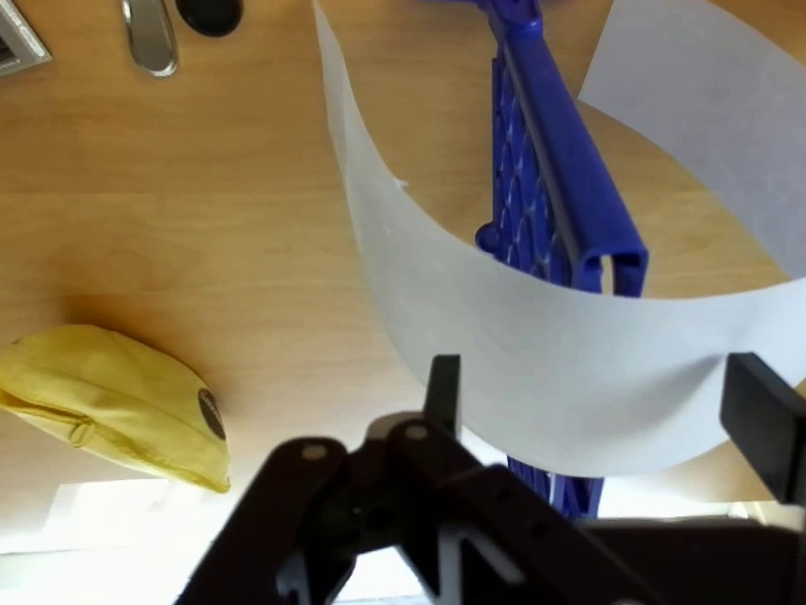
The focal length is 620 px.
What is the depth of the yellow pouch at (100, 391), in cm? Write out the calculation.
Physical span: about 17.7 cm
Endpoints: (0, 352), (225, 440)
Span in the image = sqrt((225 - 0)^2 + (440 - 352)^2) = 242 px
Distance from the camera = focal length * physical span / span in the image = 620 * 17.7 / 242 = 45.3 cm
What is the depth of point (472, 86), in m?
0.356
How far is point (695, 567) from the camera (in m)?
0.087
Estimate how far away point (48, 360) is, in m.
0.398
